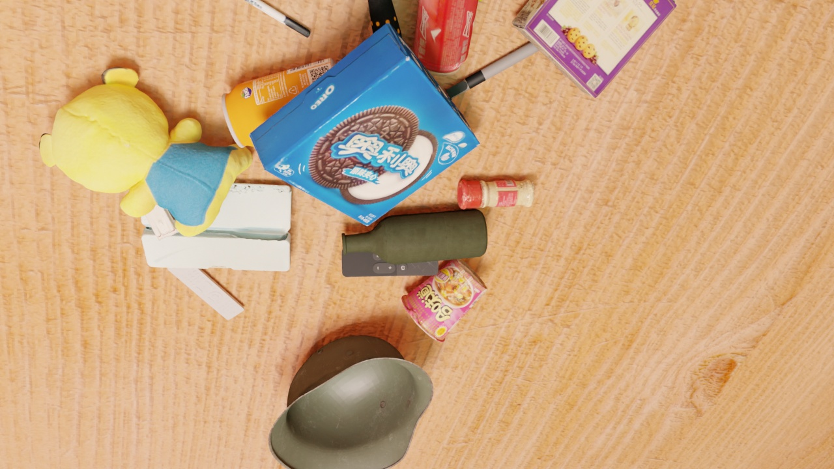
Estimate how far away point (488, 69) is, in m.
0.76
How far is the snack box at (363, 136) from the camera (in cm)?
71.9
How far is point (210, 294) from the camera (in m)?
0.89
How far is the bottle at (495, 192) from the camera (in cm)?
86.4
